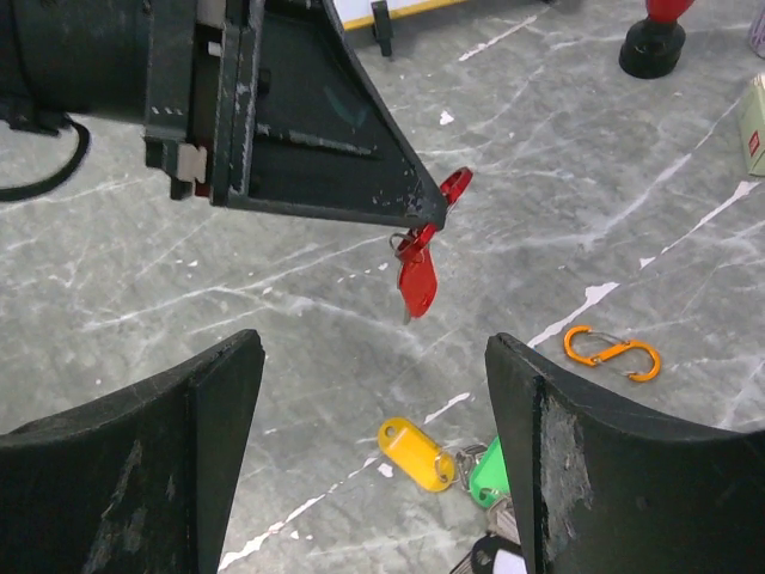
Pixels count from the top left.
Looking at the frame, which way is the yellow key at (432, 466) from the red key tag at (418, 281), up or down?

down

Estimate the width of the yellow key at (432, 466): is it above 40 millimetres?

no

